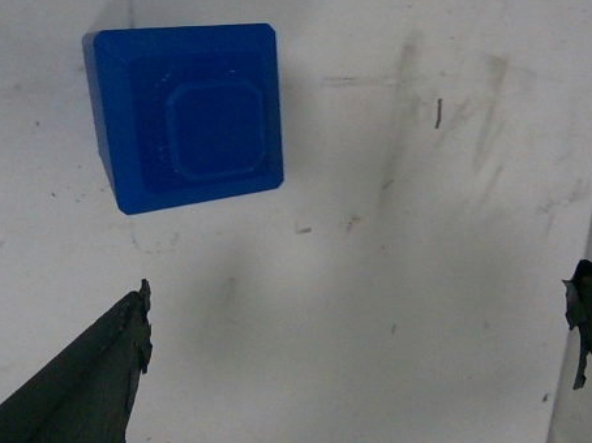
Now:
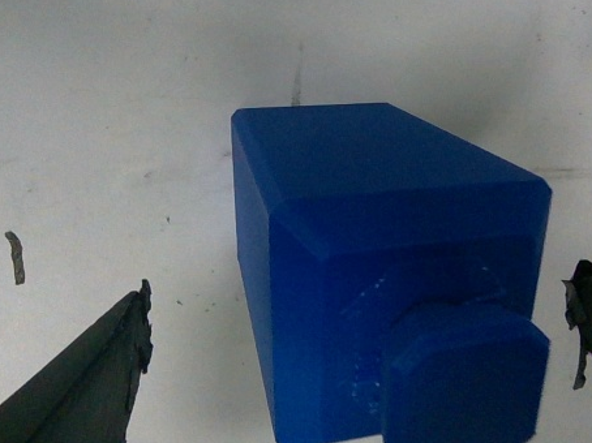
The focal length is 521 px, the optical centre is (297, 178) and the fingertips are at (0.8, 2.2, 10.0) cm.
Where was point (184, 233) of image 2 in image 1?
[52, 135]
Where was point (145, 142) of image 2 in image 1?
[12, 60]
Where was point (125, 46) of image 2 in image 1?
out of view
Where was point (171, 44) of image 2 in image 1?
out of view
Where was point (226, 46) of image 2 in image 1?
out of view
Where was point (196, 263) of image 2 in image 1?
[64, 160]
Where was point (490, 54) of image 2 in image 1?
out of view
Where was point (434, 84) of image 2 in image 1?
[238, 12]
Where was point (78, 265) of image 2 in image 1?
out of view
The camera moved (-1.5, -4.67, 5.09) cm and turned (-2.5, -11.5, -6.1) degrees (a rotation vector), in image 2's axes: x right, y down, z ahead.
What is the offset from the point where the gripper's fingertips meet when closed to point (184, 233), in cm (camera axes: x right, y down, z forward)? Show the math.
Match in image 1: (52, 135)
Lens distortion: small
Corrected for the turn = (52, 135) rotated by (2.5, 11.5, 6.1) degrees = (176, 97)
Disparity in y = 97 − 233 = -136 px
Pixels from centre = 97 − 178 = -81 px
Depth = (focal length × move down − pixels from centre × move ahead) / disparity = (521 × (-4.67) − (-81) × 5.09) / (-136) = (-2433.07 − (-412.29)) / (-136) = -2020.78 / (-136) = 14.9 cm
Right of the camera = (x − centre x) × depth / focal length = (184 − 297) × 14.9 / 521 = -3.2 cm
Down from the camera = (y − centre y) × depth / focal length = (233 − 178) × 14.9 / 521 = 1.6 cm
Offset = (right, down, depth) − fingertips = (-3.2, 1.6, 14.9) − (0.8, 2.2, 10.0) = (-4.0, -0.6, 4.9) cm
Between the fingers? no
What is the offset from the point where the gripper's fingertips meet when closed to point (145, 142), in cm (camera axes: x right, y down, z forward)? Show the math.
Match in image 1: (12, 60)
Lens distortion: small
Corrected for the turn = (12, 60) rotated by (2.5, 11.5, 6.1) degrees = (147, 24)
Disparity in y = 24 − 142 = -118 px
Pixels from centre = 24 − 178 = -154 px
Depth = (focal length × move down − pixels from centre × move ahead) / disparity = (521 × (-4.67) − (-154) × 5.09) / (-118) = (-2433.07 − (-783.86)) / (-118) = -1649.21 / (-118) = 14.0 cm
Right of the camera = (x − centre x) × depth / focal length = (145 − 297) × 14.0 / 521 = -4.1 cm
Down from the camera = (y − centre y) × depth / focal length = (142 − 178) × 14.0 / 521 = -1.0 cm
Offset = (right, down, depth) − fingertips = (-4.1, -1.0, 14.0) − (0.8, 2.2, 10.0) = (-4.9, -3.2, 4.0) cm
Between the fingers? no
